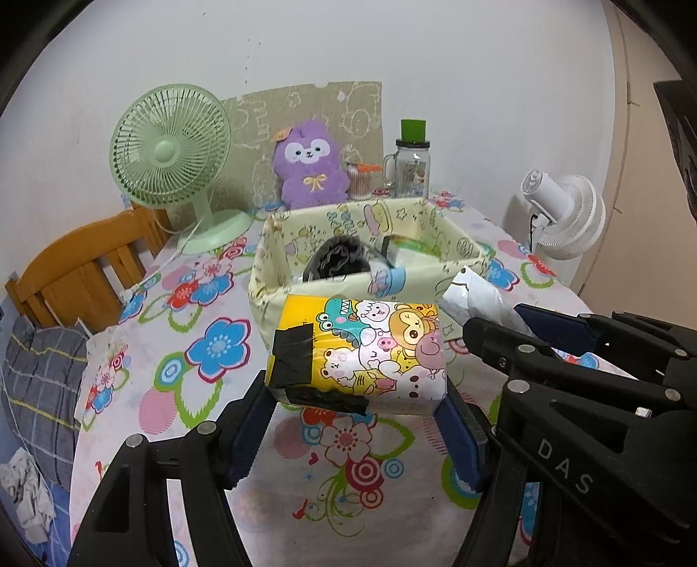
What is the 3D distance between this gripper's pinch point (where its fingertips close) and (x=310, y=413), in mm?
108

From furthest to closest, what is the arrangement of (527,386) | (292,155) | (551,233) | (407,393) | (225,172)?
(551,233)
(225,172)
(292,155)
(407,393)
(527,386)

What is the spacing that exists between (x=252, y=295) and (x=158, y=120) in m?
0.355

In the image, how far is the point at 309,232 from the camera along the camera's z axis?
0.306 meters

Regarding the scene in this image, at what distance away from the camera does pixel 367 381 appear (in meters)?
0.101

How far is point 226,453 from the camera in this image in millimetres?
66

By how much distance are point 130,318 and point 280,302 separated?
335mm

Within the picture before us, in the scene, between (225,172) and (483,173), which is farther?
(483,173)

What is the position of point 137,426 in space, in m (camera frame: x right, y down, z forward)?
(-0.224, 0.127, 0.191)

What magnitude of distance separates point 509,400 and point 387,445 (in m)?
0.153

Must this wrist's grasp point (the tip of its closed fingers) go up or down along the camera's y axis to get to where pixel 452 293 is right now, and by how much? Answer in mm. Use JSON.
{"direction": "up", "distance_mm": 41}

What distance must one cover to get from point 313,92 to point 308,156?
178 mm

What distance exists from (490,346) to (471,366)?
14.6 cm

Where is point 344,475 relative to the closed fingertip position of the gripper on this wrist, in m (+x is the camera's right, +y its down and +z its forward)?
(-0.005, 0.094, 0.042)

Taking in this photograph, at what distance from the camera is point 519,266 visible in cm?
35.7

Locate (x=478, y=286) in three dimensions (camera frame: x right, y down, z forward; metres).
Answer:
(0.067, -0.010, 0.131)

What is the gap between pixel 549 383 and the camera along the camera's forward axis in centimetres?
6.7

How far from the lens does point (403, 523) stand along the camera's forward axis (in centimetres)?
14.0

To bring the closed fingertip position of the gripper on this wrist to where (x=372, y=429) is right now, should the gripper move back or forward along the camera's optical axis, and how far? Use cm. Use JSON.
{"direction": "forward", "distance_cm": 7.0}

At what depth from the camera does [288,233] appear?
0.304 metres

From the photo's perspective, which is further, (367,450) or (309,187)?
(309,187)

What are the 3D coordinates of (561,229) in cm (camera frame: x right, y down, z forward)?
(60.3, -21.7, 57.0)

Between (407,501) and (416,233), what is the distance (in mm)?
295

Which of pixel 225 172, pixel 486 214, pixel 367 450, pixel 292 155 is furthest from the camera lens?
pixel 486 214

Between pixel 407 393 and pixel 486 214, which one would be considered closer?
pixel 407 393

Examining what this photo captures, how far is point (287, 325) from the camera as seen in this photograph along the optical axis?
0.118 m

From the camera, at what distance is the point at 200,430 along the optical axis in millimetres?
71
